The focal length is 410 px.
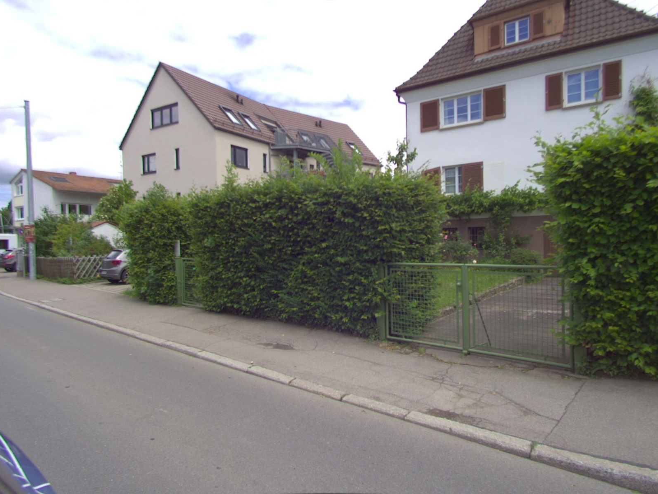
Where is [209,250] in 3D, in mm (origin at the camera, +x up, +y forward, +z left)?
(-80, 8986, 2592)

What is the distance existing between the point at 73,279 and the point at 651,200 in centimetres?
1922

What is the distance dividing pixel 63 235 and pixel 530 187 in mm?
21071

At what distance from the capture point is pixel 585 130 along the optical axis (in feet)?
14.4

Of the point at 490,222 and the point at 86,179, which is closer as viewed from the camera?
the point at 490,222

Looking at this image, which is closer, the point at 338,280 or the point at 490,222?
the point at 338,280

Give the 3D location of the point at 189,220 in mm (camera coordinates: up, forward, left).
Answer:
(597, 9315, 3150)

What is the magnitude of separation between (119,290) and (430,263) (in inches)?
470

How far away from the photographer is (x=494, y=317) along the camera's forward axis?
25.3 feet

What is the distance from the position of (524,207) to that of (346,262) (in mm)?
11498

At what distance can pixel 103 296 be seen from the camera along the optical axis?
12984 mm

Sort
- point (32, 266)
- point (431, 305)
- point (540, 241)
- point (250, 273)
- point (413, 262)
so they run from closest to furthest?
point (431, 305)
point (413, 262)
point (250, 273)
point (540, 241)
point (32, 266)

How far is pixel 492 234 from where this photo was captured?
16190 mm

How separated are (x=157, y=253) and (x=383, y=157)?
6664 mm

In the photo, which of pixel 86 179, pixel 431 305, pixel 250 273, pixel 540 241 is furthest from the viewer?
pixel 86 179

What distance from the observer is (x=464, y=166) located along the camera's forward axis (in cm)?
1698

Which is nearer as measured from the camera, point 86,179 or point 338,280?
point 338,280

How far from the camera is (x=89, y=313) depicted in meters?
10.3

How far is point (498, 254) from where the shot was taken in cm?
1485

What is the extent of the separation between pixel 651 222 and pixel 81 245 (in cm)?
2113

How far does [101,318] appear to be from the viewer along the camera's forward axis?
9.33 metres

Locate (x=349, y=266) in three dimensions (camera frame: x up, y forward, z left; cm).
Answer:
(-30, 652, -33)

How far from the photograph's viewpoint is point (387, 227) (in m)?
6.02
